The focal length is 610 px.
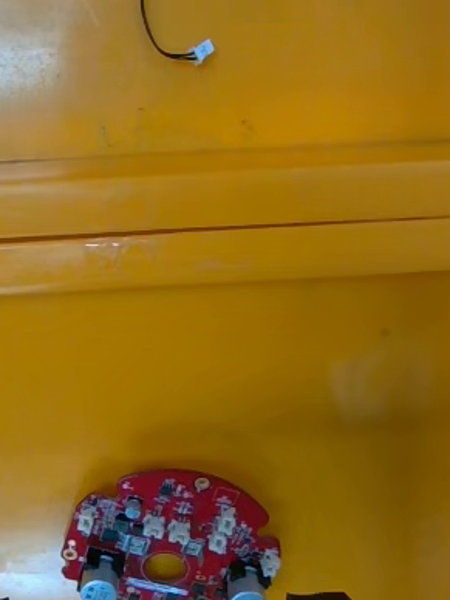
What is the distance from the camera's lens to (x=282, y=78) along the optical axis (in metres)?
0.226

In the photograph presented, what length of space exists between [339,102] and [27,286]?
135 mm

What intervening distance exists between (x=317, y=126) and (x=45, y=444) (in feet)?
0.546

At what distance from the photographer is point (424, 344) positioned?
0.259m

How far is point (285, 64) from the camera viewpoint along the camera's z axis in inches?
8.86

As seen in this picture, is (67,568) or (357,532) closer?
(67,568)

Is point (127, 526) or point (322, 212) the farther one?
point (127, 526)

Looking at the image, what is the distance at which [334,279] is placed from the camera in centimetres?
24.7

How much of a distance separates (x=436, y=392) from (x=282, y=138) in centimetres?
12.5

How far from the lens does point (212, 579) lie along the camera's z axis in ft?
0.861

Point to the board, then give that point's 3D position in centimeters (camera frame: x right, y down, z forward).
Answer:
[172, 566], at (-2.3, 11.9, 26.3)

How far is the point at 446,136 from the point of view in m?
0.240

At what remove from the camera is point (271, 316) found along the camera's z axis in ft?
0.810

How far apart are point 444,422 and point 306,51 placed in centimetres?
16.2

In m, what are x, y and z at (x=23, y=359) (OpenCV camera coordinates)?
(-0.081, 0.024, 0.237)

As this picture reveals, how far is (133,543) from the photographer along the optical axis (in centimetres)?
25.2

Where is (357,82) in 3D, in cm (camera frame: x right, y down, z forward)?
(4.8, -7.8, 23.0)

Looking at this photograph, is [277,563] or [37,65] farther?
[277,563]
